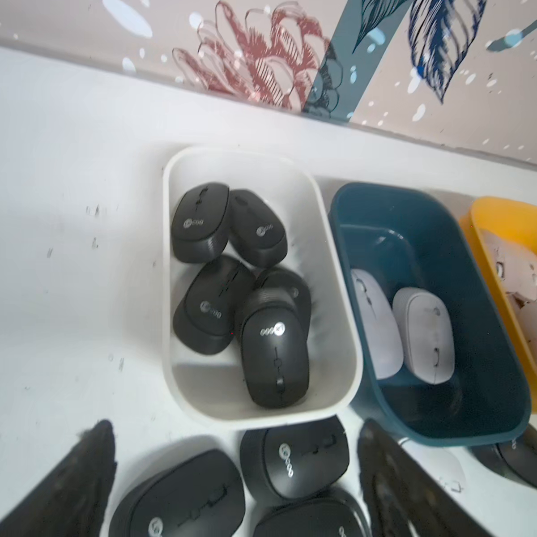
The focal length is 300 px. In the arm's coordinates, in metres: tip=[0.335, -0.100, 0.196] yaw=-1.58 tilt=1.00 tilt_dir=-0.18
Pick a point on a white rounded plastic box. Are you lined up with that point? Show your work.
White rounded plastic box: at (205, 379)
Spot straight below the gripper: (178, 439)
Gap right in the picture ~ 0.020 m
Gap up in the picture ~ 0.045 m
Picture right, in the arm's axes = (cos(yaw), sin(yaw)) = (cos(-1.58), sin(-1.58)) = (-0.009, -1.000)
Picture up, in the arm's axes = (-sin(yaw), cos(yaw)) = (1.000, -0.009)
Move = gap right * picture right + gap up * picture up = 0.020 * (-0.009, -1.000) + 0.045 * (1.000, -0.009) = (0.045, -0.020) m
Target = tip + move = (0.335, -0.100) + (0.045, -0.020) = (0.380, -0.120) m
Length of the move = sqrt(0.045**2 + (-0.020)**2) = 0.049 m
Lined up (within 0.02 m)? 0.049 >= 0.02, so no
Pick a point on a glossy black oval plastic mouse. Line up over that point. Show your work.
Glossy black oval plastic mouse: at (223, 284)
Spot straight below the gripper: (178, 439)
Gap right in the picture ~ 0.028 m
Gap up in the picture ~ 0.121 m
Picture right, in the arm's axes = (cos(yaw), sin(yaw)) = (cos(-1.58), sin(-1.58)) = (-0.009, -1.000)
Picture up, in the arm's axes = (-sin(yaw), cos(yaw)) = (1.000, -0.009)
Move = gap right * picture right + gap up * picture up = 0.028 * (-0.009, -1.000) + 0.121 * (1.000, -0.009) = (0.121, -0.029) m
Target = tip + move = (0.335, -0.100) + (0.121, -0.029) = (0.456, -0.129) m
Length of the move = sqrt(0.121**2 + (-0.029)**2) = 0.124 m
Already lined up (within 0.02 m)? 0.124 >= 0.02, so no
